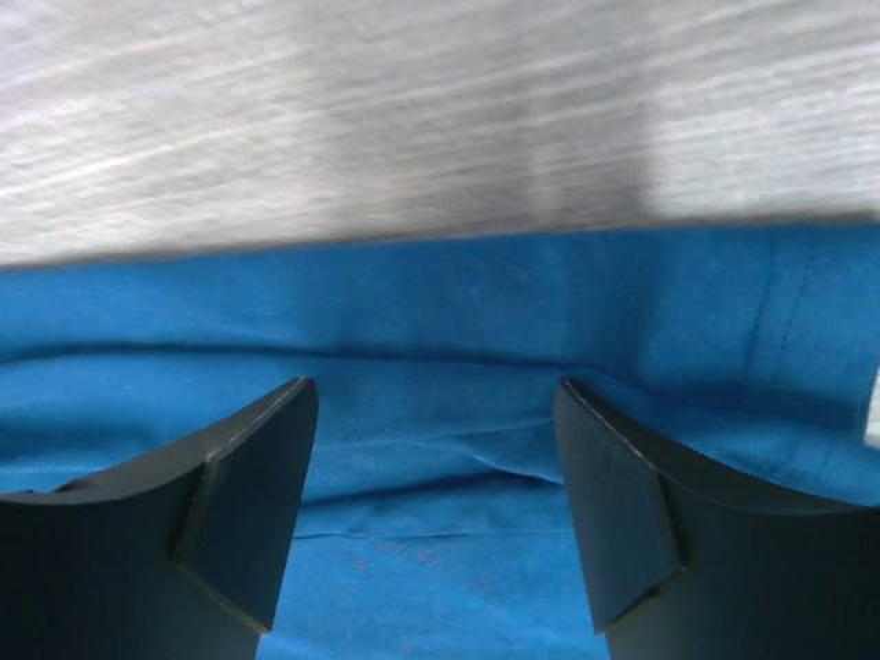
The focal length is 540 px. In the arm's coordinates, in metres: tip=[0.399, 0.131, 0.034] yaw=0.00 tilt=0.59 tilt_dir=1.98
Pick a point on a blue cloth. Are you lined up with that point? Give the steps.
Blue cloth: at (734, 337)
Spot straight below the gripper: (439, 382)
Offset right in the picture ≈ 0.076 m
Offset up in the picture ≈ 0.021 m
Picture right, in the arm's axes = (cos(yaw), sin(yaw)) = (cos(0.00), sin(0.00)) = (1.000, 0.000)
Picture up, in the arm's axes = (-sin(yaw), cos(yaw)) = (0.000, 1.000)
Move = offset right * picture right + offset up * picture up = 0.076 * (1.000, 0.000) + 0.021 * (0.000, 1.000) = (0.076, 0.021) m
Target = tip + move = (0.399, 0.131) + (0.076, 0.021) = (0.475, 0.152) m
Distance to move = sqrt(0.076^2 + 0.021^2) = 0.079 m
Lined up (within 0.02 m)? 0.079 >= 0.02, so no
